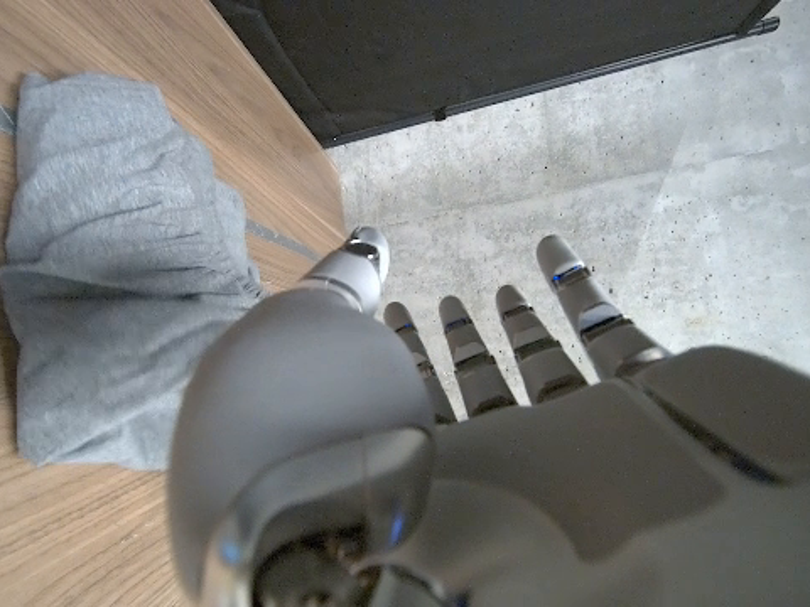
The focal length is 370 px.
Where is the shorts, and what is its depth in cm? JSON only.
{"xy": [120, 287], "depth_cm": 26.4}
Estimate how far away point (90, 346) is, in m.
0.24
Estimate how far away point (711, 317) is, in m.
0.82
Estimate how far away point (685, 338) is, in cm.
82.3
